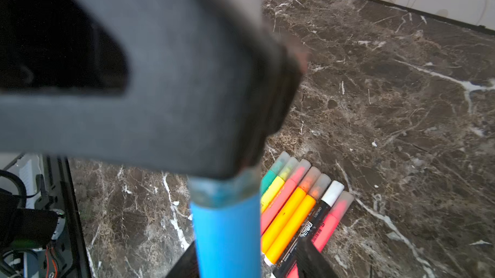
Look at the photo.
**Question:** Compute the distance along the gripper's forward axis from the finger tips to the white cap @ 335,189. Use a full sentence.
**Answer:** Ignoring sideways offset, the white cap @ 335,189 is ahead of the fingertips along the gripper's pointing direction by 13.0 centimeters.

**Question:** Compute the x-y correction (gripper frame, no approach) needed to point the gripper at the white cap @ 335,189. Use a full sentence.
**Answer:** To center the white cap @ 335,189 on the tool axis, the gripper moves 11.1 centimeters right and 7.0 centimeters down.

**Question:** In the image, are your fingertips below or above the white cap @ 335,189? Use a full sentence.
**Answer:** In the image, the fingertips are below the white cap @ 335,189.

